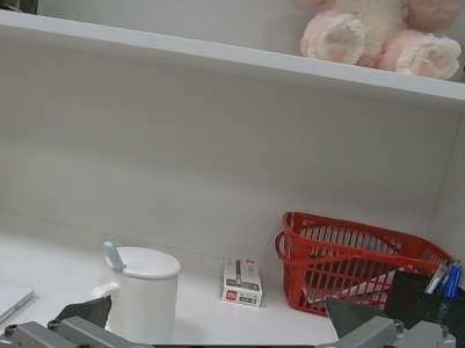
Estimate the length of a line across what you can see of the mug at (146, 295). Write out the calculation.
Actual size ≈ 8.7 cm
Edge pixels: (96, 287), (175, 300)
Size in the image = √((175 - 96)² + (300 - 287)²) = 80 px
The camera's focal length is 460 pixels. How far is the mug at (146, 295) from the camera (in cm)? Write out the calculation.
Distance from the camera = focal length · actual size / size in the image = 460 · 8.7 / 80 = 50.0 cm
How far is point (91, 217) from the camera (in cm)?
87.0
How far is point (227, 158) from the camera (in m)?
0.810
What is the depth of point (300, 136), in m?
0.783
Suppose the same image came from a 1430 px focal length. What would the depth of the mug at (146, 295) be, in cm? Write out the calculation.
Distance from the camera = focal length · actual size / size in the image = 1430 · 8.7 / 80 = 155.5 cm
